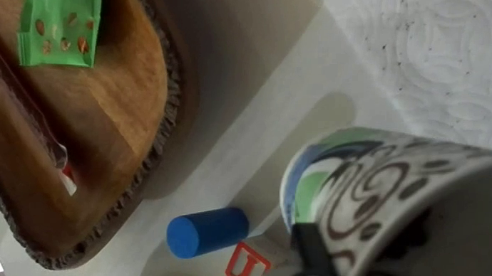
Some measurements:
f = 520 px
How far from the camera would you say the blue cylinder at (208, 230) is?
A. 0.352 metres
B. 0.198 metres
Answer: A
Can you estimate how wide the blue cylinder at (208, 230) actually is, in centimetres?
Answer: 2.8 centimetres.
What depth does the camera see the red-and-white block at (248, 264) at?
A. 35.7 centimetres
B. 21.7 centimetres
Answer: A
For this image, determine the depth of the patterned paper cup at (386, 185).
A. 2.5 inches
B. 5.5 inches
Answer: B
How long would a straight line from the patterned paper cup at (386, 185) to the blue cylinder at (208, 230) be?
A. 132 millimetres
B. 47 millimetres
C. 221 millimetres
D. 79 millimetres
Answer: C
